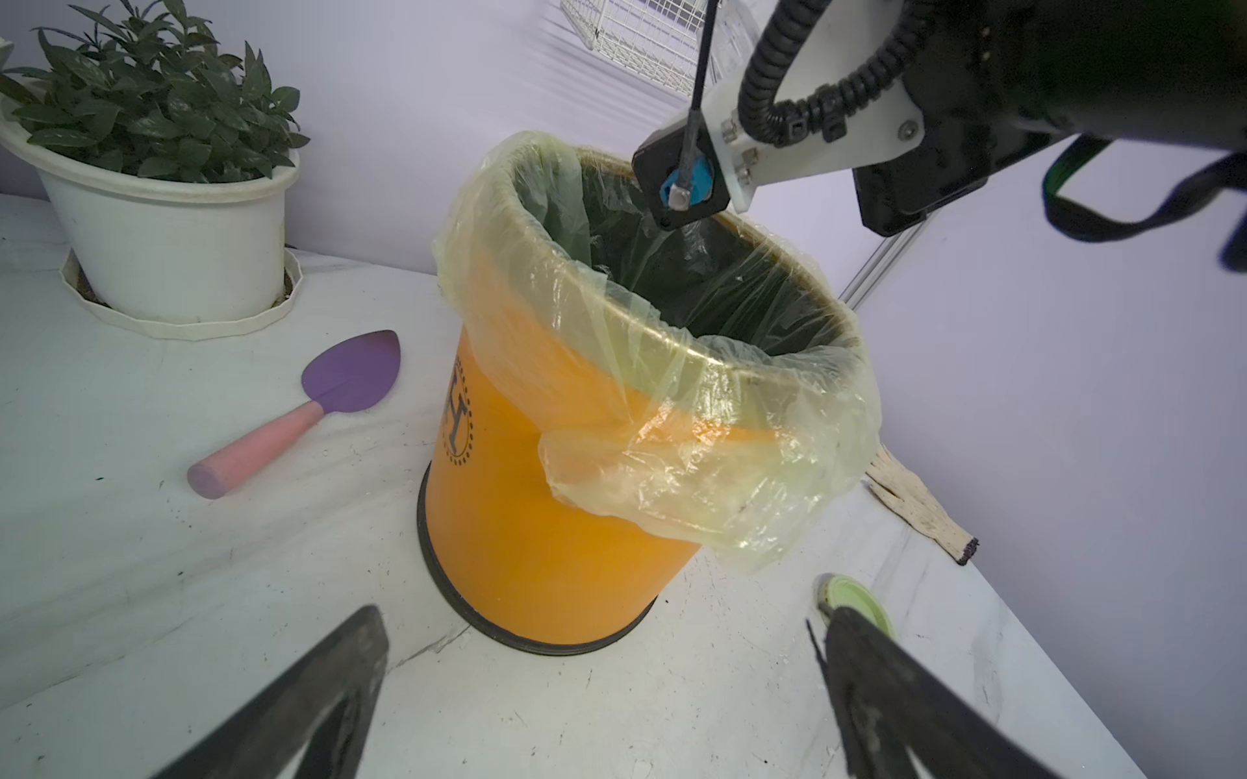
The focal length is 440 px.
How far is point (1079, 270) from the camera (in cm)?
60.0
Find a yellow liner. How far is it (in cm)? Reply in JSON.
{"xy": [674, 432], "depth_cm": 16.4}
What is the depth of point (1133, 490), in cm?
53.9
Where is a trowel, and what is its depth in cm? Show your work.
Pixel: (317, 404)
Edges: (187, 475), (399, 348)
Span in the image = sqrt((399 - 187)^2 + (475 - 348)^2) = 247 px
Physical span: about 19.6 cm
Depth = focal length * physical span / span in the image = 440 * 19.6 / 247 = 34.9 cm
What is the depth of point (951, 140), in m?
0.16
